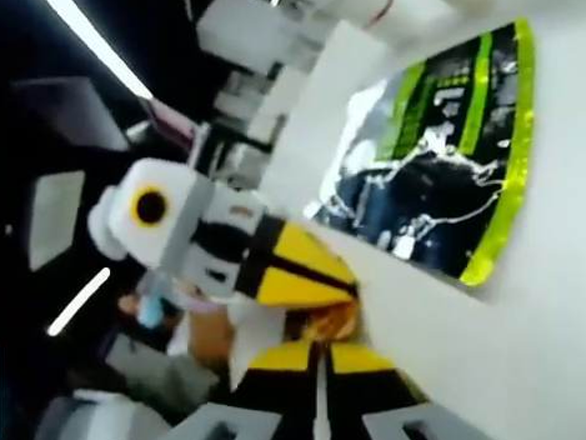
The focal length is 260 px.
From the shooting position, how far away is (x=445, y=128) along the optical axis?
9.4 cm

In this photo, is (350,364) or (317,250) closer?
(350,364)

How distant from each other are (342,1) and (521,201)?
18.6 centimetres

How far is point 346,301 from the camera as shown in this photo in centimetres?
12.2

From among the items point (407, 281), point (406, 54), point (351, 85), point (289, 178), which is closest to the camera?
point (407, 281)

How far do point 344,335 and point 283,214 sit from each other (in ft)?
0.666

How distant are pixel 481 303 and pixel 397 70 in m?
0.170

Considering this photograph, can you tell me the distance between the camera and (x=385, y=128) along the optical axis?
0.146 metres

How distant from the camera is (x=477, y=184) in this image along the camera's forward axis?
0.236 feet

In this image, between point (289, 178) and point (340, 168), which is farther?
point (289, 178)

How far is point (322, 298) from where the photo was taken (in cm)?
12.2

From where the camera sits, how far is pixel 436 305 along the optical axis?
3.07 inches

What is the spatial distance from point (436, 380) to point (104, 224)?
8.52 inches

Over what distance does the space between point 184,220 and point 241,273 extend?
6.0cm

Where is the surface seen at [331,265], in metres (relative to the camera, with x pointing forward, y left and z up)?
(0.127, -0.019, -0.022)

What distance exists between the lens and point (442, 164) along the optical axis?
0.298ft

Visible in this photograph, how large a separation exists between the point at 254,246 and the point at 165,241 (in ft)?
0.220

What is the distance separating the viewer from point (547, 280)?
4.3 cm

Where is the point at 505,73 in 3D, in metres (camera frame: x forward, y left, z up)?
(0.066, -0.079, 0.059)

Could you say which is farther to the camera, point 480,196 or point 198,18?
point 198,18

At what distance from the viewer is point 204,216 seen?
0.186 metres

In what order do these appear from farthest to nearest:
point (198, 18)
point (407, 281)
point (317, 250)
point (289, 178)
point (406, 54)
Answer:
1. point (198, 18)
2. point (289, 178)
3. point (406, 54)
4. point (317, 250)
5. point (407, 281)

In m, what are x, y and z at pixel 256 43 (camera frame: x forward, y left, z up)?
(3.608, 0.671, 2.869)
